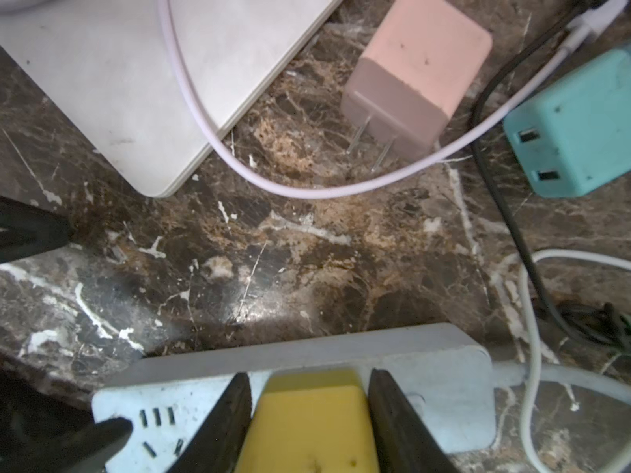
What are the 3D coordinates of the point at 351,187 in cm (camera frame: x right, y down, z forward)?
(1.6, -2.0, 11.7)

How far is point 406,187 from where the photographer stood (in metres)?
0.13

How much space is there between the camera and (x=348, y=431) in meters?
0.08

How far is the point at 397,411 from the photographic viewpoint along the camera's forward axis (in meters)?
0.07

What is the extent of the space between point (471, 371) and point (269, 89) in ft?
0.48

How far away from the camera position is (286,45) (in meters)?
0.11

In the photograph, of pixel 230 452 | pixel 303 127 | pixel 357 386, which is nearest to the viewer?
pixel 230 452

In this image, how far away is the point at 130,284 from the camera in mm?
139

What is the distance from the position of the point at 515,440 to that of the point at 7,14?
30.8cm

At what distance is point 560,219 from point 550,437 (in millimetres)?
108

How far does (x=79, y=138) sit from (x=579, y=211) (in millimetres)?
248

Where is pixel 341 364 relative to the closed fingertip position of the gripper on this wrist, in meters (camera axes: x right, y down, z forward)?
(0.011, 0.000, 0.017)

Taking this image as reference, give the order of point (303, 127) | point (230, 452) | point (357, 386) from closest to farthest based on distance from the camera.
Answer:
point (230, 452)
point (357, 386)
point (303, 127)

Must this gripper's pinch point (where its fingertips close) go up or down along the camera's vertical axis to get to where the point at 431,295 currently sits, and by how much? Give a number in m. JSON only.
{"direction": "up", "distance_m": 0.023}

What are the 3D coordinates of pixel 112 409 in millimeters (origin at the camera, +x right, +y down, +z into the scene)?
(-90, 72, 117)

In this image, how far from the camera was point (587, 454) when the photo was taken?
0.468 ft

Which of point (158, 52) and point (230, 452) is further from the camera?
point (158, 52)

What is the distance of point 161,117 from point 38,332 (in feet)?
0.43

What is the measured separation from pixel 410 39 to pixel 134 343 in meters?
0.19

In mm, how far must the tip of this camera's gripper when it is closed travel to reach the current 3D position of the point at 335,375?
15

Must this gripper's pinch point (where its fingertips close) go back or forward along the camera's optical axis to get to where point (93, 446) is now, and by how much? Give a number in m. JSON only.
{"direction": "back", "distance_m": 0.017}

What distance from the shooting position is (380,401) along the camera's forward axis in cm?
8.2

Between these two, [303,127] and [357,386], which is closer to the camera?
[357,386]

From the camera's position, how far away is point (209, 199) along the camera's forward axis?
13.3cm

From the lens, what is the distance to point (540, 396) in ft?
0.46

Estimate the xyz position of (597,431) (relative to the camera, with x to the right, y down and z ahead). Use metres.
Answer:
(0.147, 0.095, 0.141)

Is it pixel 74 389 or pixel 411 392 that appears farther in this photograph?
pixel 74 389
